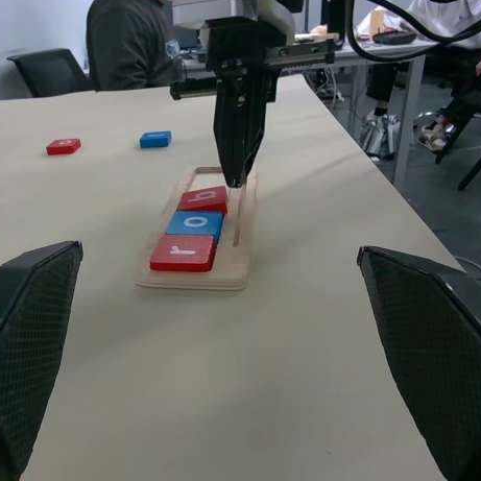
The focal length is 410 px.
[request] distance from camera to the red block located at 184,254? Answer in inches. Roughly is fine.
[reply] Maybe 8 in.
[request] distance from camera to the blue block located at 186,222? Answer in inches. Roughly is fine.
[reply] Maybe 9 in.
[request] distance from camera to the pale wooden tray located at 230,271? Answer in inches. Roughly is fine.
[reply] Maybe 8 in.
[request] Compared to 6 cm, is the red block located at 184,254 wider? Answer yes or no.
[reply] No
